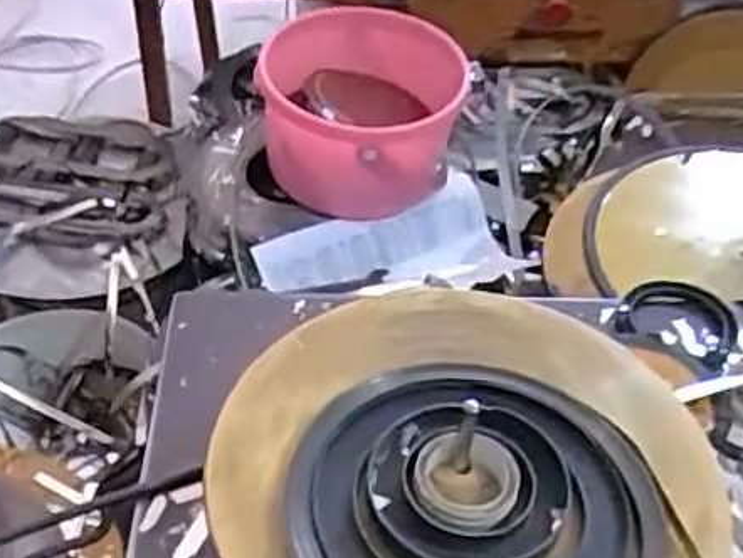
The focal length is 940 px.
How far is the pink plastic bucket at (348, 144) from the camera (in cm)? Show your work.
Endpoints: (254, 85), (469, 85)
True size ≈ 23.3 cm
Size in the image = 469 - 254 = 215 px
Depth = focal length · true size / size in the image = 940 · 23.3 / 215 = 101.9 cm
